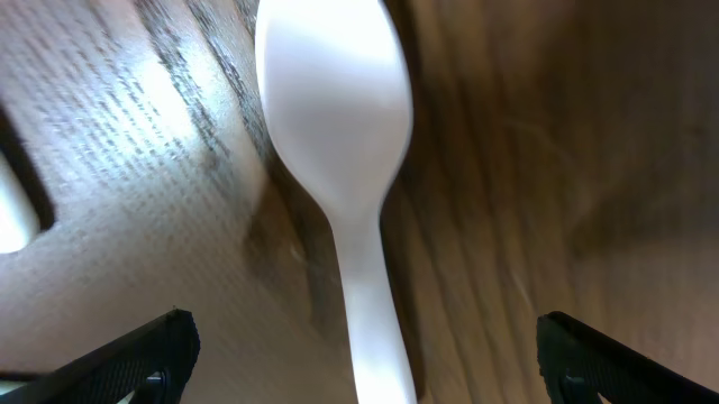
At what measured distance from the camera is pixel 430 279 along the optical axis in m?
0.12

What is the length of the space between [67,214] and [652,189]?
0.562 feet

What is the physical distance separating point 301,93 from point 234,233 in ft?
0.16

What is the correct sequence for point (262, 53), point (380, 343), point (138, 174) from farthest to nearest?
point (380, 343), point (138, 174), point (262, 53)

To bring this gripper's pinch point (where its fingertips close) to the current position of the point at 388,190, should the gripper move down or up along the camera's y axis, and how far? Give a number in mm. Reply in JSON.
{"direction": "up", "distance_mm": 37}

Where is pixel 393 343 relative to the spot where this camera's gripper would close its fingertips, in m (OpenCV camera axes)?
(0.012, 0.016, 0.032)

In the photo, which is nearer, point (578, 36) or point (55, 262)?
point (578, 36)

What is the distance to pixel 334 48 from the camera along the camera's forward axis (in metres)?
0.08

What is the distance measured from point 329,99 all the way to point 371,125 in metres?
0.01

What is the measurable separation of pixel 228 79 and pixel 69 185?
0.192 feet

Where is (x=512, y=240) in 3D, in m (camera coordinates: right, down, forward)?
(0.047, 0.012, 0.113)

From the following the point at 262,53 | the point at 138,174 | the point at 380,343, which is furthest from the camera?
the point at 380,343

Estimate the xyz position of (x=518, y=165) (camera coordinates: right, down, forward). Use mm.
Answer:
(43, -10, 100)

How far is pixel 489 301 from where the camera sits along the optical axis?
0.410 feet

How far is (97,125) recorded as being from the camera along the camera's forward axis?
0.09m

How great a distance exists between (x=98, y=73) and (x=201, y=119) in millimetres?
26

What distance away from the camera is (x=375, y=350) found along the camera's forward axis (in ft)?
0.42

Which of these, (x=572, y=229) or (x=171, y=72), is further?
(x=572, y=229)

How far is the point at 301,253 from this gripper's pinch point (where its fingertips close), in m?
0.03

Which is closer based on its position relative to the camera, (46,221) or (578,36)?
(578,36)

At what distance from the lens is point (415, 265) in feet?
0.38

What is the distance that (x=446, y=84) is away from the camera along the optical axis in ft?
0.29

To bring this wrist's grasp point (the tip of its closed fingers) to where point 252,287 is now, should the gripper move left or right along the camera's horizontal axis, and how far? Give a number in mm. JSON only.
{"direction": "left", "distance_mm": 36}

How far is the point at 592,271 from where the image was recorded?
11.9 cm

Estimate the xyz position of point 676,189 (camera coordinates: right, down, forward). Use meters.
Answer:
(0.091, -0.004, 0.104)

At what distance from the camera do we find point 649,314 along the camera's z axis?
0.13m

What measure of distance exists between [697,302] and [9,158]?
0.720 feet
